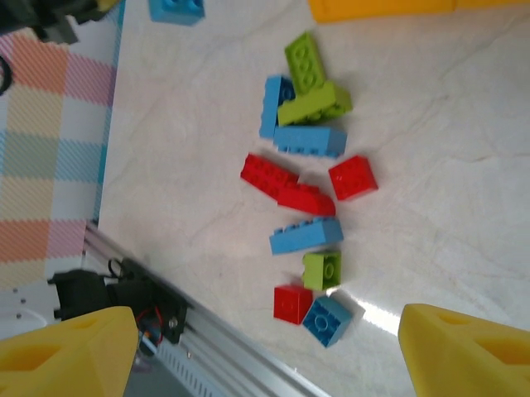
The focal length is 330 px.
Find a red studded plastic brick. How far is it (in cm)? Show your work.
Pixel: (266, 175)
Opposite edges: (261, 190), (274, 164)
Size in pixels = sqrt((274 - 261)^2 + (190 - 164)^2) = 29 px
Actual size ≈ 3.1 cm
Depth = focal length * actual size / size in pixels = 330 * 3.1 / 29 = 35.3 cm
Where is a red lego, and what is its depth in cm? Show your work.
Pixel: (352, 177)
Opposite edges: (333, 184), (371, 171)
Size in pixels = sqrt((371 - 333)^2 + (184 - 171)^2) = 40 px
Actual size ≈ 3.4 cm
Depth = focal length * actual size / size in pixels = 330 * 3.4 / 40 = 28.1 cm
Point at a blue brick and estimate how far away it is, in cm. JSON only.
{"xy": [317, 231], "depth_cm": 28.6}
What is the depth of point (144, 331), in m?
0.52
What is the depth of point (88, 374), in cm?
7.0
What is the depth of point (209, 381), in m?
0.43
